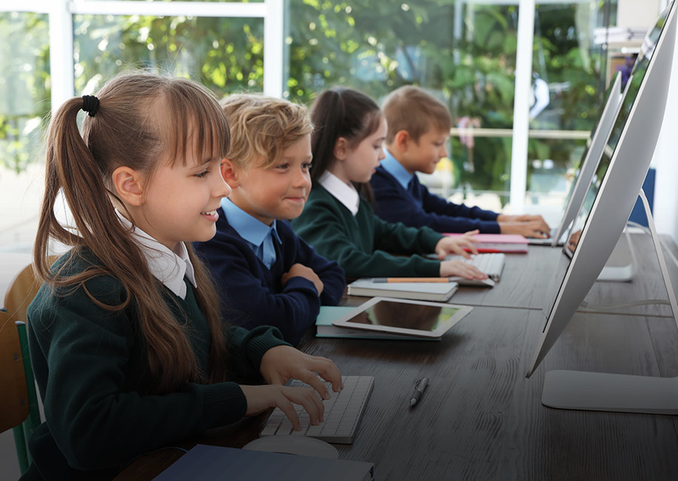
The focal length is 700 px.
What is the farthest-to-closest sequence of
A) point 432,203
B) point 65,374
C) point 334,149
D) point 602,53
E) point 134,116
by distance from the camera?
point 602,53 → point 432,203 → point 334,149 → point 134,116 → point 65,374

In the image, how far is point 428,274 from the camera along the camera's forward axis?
1.78m

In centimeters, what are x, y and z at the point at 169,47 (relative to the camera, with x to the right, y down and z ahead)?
(-126, -143, 521)

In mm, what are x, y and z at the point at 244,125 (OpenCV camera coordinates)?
(-198, -241, 1472)

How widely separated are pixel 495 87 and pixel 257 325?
4.12 meters

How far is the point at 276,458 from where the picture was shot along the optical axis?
76cm

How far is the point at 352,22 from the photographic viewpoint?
5137mm

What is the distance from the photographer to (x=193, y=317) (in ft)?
3.41

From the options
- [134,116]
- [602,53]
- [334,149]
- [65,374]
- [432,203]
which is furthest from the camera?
[602,53]

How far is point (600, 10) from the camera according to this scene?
474 centimetres

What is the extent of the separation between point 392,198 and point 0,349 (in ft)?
5.55

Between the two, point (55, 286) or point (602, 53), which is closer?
point (55, 286)

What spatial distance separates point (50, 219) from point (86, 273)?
11 cm

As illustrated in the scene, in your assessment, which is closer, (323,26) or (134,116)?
(134,116)

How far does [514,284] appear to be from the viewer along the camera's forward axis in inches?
69.4

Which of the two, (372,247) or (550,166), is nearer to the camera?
(372,247)

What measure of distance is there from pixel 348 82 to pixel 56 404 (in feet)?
15.3

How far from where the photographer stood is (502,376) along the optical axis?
109cm

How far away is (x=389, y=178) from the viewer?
8.46 feet

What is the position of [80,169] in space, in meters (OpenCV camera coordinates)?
(-0.34, -0.09, 0.91)

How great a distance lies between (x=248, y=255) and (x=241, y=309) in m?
0.13

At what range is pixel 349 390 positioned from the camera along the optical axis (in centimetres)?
100

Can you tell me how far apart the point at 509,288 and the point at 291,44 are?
13.0ft
